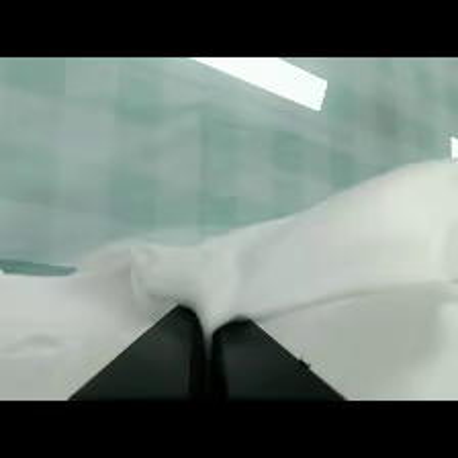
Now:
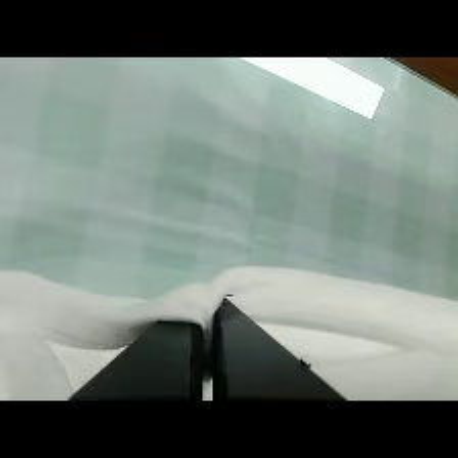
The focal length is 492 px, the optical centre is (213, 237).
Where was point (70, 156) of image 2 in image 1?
out of view
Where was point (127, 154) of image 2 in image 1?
out of view
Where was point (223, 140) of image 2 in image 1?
out of view
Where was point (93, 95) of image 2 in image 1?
out of view
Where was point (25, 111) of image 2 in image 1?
out of view
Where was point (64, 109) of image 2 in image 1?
out of view
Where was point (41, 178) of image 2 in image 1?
out of view
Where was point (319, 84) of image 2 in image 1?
out of view
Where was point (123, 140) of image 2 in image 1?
out of view
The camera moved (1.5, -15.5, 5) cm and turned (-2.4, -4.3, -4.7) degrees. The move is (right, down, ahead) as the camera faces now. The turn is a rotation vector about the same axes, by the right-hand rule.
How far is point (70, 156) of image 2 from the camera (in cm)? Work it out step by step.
Same point in image 1: out of view, so can't triangulate
Depth by eye: about 29.7 cm
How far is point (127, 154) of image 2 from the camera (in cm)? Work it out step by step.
Same point in image 1: out of view, so can't triangulate
Depth by eye: about 31.6 cm
